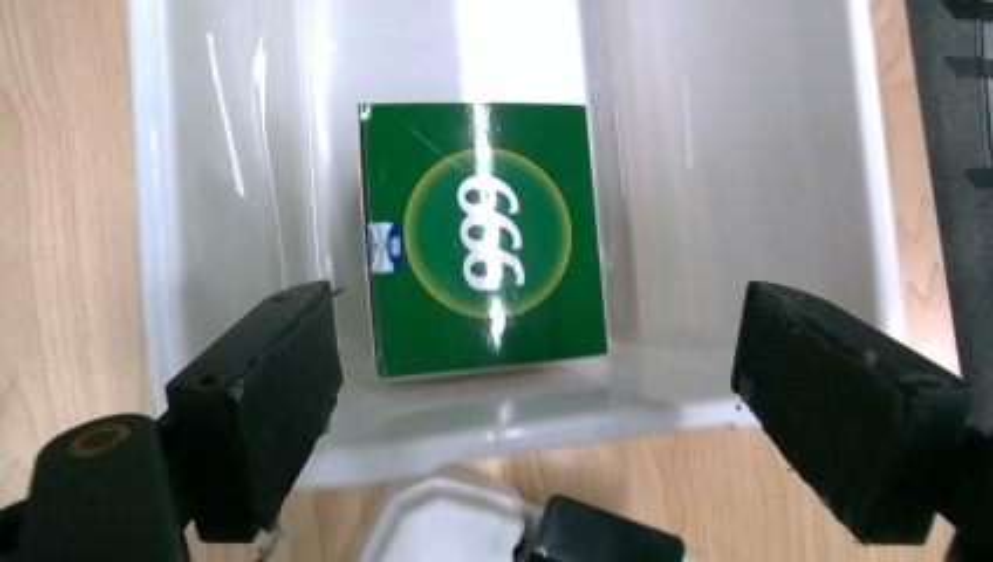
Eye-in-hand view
Width-wise, the green box near (481, 214) comes in at 7.4 centimeters.
